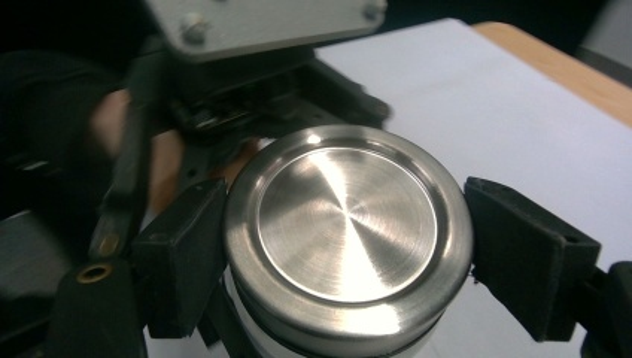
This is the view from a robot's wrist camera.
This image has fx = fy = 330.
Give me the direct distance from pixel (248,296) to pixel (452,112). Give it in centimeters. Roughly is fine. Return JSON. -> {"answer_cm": 36}
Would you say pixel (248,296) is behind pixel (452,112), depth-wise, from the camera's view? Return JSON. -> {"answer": false}
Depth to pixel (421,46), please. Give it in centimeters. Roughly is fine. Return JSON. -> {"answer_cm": 47}
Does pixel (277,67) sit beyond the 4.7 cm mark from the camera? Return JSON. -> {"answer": true}
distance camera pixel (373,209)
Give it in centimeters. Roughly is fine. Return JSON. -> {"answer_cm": 8}
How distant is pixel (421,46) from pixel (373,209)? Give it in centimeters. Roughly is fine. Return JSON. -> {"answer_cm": 46}
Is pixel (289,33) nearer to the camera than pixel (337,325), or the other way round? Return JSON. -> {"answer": "pixel (337,325)"}
